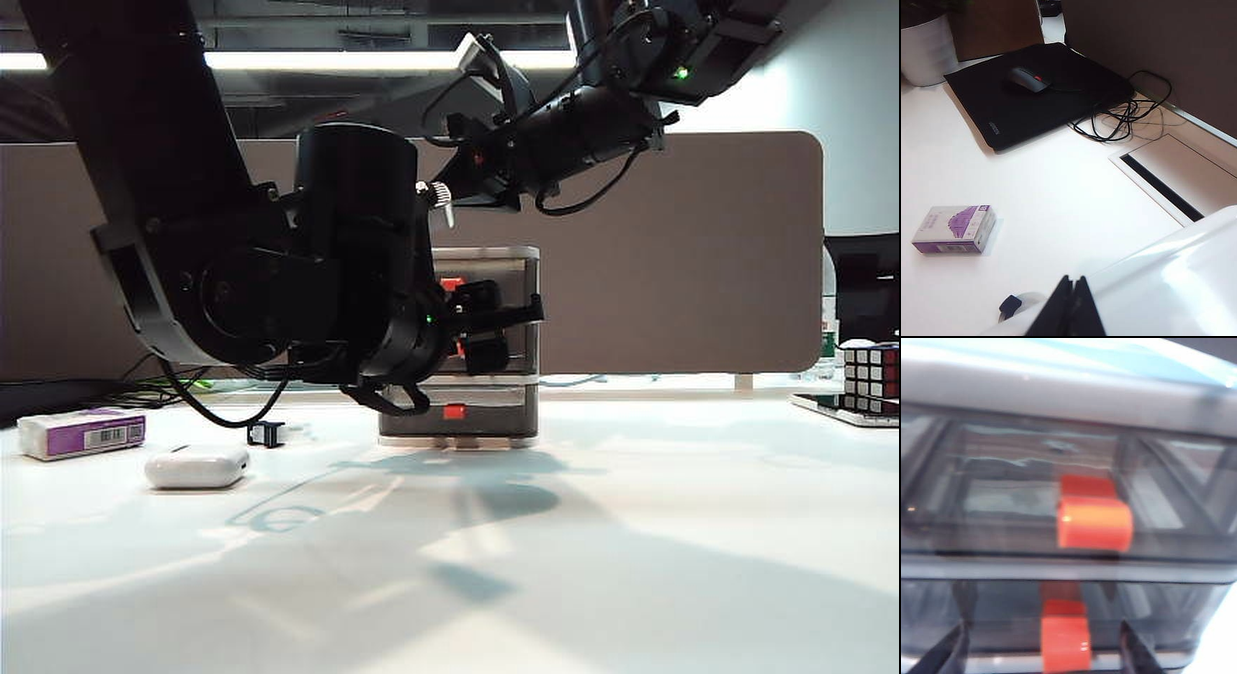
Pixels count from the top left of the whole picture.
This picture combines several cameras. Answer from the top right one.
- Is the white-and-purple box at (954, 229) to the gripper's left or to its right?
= left
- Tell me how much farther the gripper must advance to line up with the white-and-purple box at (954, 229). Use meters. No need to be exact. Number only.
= 0.21
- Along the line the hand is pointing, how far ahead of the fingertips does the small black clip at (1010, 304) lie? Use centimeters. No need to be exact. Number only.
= 13
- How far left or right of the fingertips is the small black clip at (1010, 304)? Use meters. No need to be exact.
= left: 0.08
